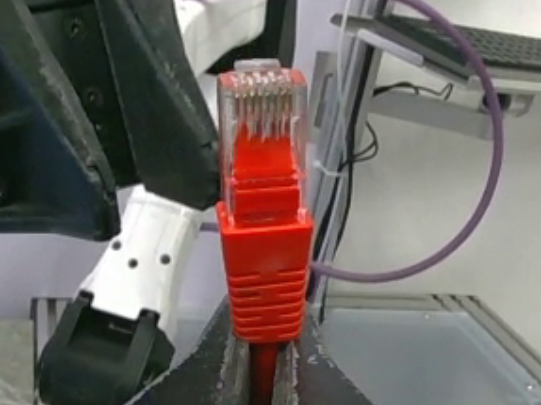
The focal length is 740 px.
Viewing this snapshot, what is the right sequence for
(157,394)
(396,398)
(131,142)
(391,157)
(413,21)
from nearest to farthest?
1. (157,394)
2. (131,142)
3. (413,21)
4. (396,398)
5. (391,157)

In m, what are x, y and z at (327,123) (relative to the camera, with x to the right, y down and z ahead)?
(0.061, -0.084, 0.791)

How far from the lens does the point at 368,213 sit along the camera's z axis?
951 mm

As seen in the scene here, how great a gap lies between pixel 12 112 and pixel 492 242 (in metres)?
0.950

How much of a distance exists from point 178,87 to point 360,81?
2.088ft

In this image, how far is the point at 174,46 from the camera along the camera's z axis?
6.17 inches

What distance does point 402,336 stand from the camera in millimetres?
884

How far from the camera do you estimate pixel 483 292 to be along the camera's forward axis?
1069 millimetres

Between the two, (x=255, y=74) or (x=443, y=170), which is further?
(x=443, y=170)

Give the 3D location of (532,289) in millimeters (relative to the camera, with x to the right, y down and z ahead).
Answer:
(398, 132, 1099)

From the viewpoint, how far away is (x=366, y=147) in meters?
0.807

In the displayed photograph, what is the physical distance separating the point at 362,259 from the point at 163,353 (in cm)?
51.6

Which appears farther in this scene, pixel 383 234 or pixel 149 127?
pixel 383 234

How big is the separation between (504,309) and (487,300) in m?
0.040

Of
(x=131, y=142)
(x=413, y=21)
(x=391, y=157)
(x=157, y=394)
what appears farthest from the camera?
(x=391, y=157)

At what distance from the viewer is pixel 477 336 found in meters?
0.922

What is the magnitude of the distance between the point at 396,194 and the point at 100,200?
33.11 inches

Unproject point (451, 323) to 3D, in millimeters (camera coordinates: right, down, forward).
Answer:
(234, 156, 938)

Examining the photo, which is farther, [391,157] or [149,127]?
[391,157]

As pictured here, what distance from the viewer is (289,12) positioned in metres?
0.541

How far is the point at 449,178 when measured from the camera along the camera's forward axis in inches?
38.34

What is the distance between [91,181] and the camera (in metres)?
0.140

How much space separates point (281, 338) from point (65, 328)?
0.399m
